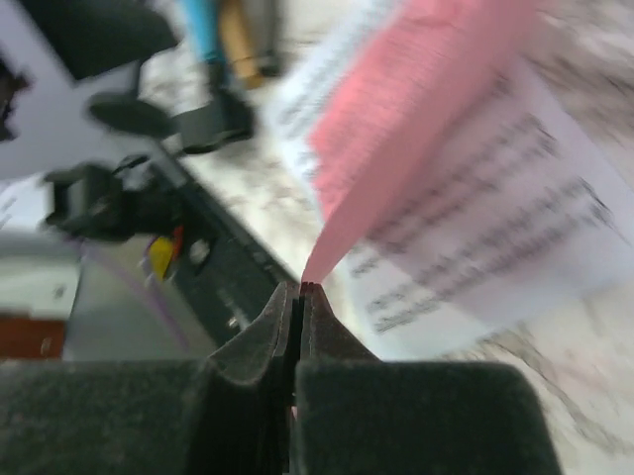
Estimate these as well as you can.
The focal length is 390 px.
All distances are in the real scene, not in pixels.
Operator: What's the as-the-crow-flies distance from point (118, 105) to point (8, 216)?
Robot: The straight-line distance between point (118, 105) and point (8, 216) is 17 centimetres.
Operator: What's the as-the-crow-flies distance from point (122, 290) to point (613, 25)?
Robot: The straight-line distance between point (122, 290) and point (613, 25) is 70 centimetres.
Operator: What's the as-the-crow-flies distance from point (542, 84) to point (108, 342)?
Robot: The straight-line distance between point (542, 84) and point (108, 342) is 74 centimetres.
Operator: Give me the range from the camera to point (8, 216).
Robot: As far as I can tell, point (8, 216) is 39 centimetres from the camera.
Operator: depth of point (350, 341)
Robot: The camera is separated from point (350, 341) by 9 centimetres.
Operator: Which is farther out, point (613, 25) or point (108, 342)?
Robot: Ranking point (613, 25) and point (108, 342) by depth, the farther comes out as point (108, 342).
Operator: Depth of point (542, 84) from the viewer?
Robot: Point (542, 84) has a depth from the camera of 25 centimetres.
